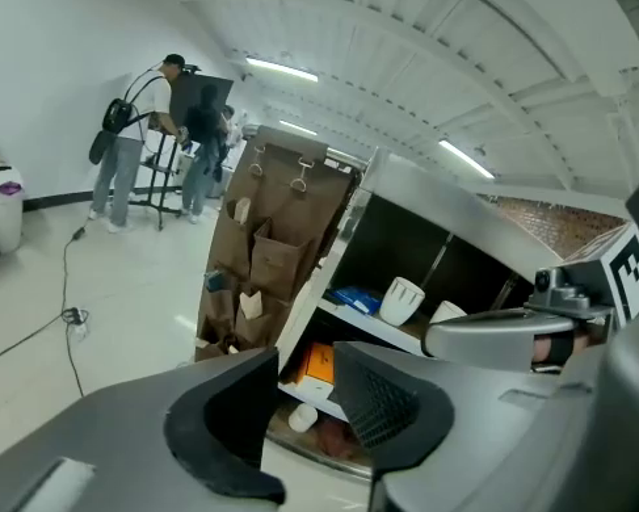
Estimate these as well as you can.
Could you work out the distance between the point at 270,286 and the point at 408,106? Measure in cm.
~348.1 centimeters

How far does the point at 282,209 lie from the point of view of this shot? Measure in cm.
~39.7 centimeters

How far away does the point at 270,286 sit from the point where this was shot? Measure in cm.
~43.0 centimeters

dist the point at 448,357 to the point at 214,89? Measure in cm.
~228.3 centimeters

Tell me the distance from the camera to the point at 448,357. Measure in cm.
~12.2 centimeters

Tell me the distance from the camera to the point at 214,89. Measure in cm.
~133.8 centimeters

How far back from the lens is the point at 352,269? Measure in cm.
~78.8 centimeters

